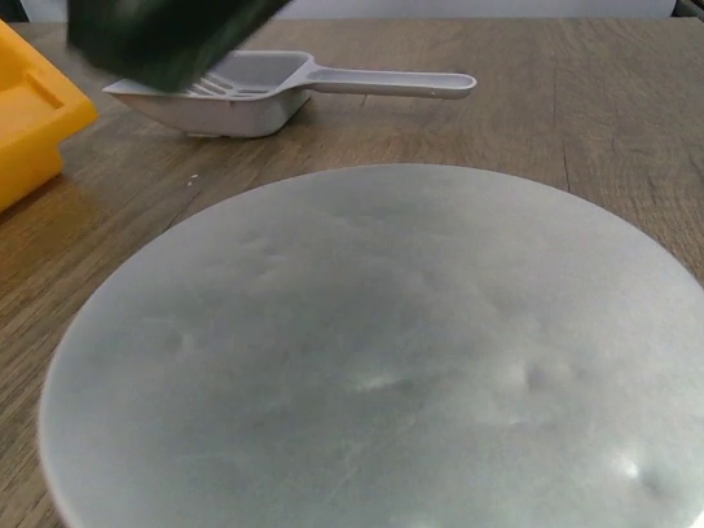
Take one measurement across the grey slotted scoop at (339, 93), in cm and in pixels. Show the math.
Physical size ~ 19.3 cm
Endpoints: (110, 93), (469, 93)
Size in pixels = 469 - 110 = 359 px
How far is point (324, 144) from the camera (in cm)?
26.6
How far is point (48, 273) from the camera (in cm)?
18.8
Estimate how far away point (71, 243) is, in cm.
20.4
